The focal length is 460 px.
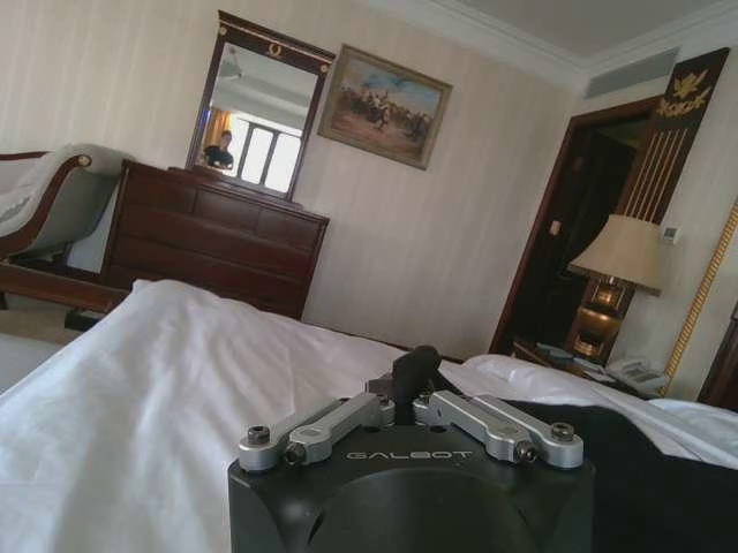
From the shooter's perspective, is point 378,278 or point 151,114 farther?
point 378,278

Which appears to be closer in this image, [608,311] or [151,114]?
[608,311]

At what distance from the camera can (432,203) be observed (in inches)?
131.85

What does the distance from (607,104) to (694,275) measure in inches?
59.81

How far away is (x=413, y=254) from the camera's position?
3395mm

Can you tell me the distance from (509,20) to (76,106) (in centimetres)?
285.7

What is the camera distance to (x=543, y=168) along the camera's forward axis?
346.6cm

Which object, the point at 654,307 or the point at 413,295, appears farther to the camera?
the point at 413,295

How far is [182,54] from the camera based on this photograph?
2831 mm

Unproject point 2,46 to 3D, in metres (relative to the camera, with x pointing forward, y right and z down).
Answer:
(2.639, -2.162, -1.383)

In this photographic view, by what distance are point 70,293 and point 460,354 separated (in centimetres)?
294.7

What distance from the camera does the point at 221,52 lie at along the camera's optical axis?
281.5 cm

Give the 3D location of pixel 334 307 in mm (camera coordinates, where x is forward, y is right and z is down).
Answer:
(3349, -277, 177)

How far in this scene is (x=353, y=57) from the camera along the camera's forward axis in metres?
3.02

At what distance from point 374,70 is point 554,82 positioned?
1.36 m

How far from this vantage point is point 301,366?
3.084 ft

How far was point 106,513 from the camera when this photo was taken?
432 millimetres
